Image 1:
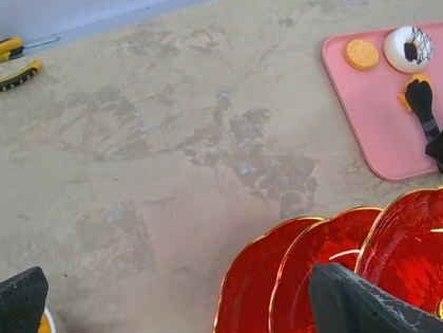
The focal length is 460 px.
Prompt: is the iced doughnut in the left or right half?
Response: Right

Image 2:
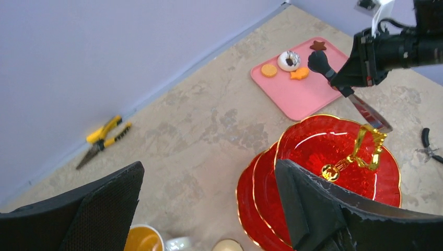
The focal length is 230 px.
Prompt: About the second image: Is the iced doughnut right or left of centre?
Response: Right

